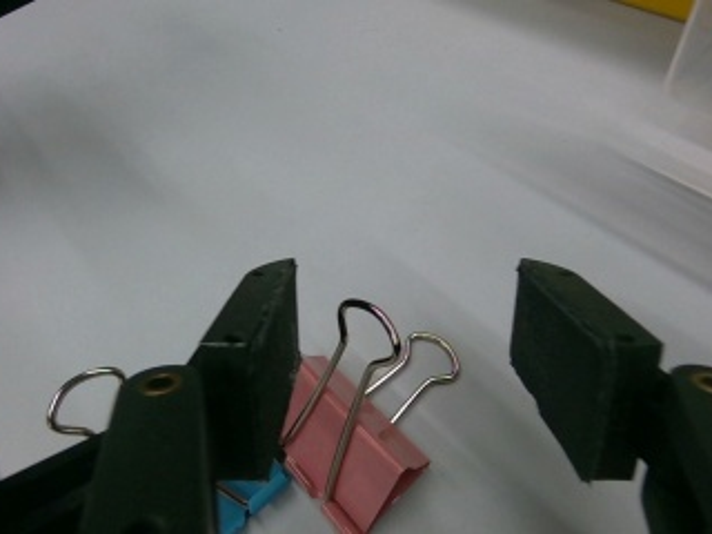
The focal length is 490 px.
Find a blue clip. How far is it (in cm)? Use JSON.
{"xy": [243, 495], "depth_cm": 12.0}
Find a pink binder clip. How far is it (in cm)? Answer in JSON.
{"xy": [354, 461], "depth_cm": 11.0}
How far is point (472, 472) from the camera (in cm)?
12.2
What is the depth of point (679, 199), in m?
0.15
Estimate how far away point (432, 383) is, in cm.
13.6
